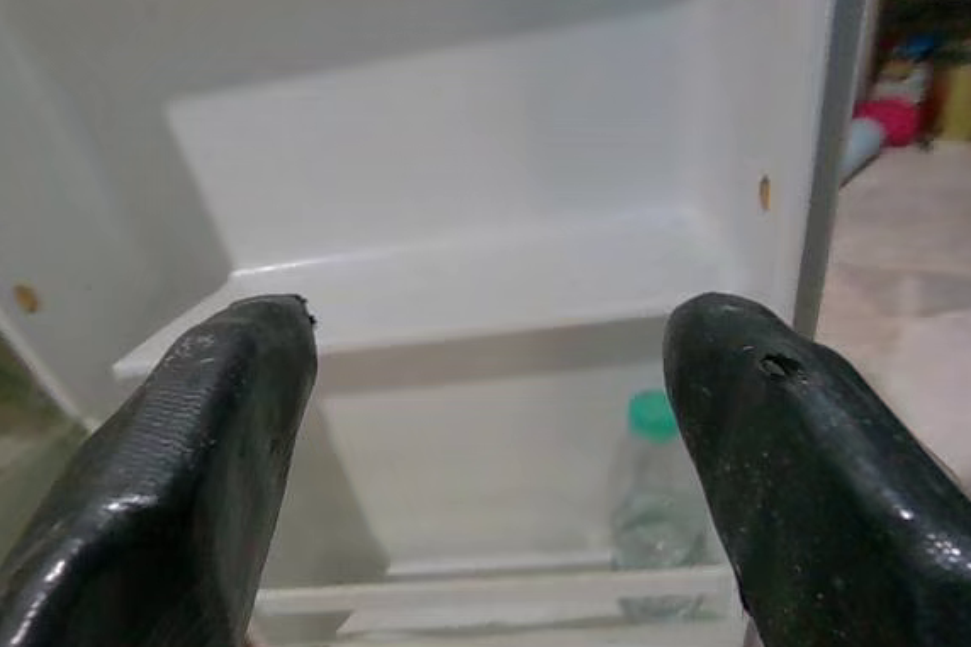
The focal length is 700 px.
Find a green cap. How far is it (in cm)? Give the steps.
Pixel: (654, 425)
Edge pixels: (644, 390), (657, 442)
Size in pixels = sqrt((657 - 644)**2 + (442 - 390)**2) = 54 px
Real size ~ 3.6 cm
Distance from the camera = focal length * real size / size in pixels = 700 * 3.6 / 54 = 46.7 cm
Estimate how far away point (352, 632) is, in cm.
53.4
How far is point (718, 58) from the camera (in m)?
0.302
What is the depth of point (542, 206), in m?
0.364
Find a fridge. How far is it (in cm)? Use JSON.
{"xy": [491, 119], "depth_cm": 34.1}
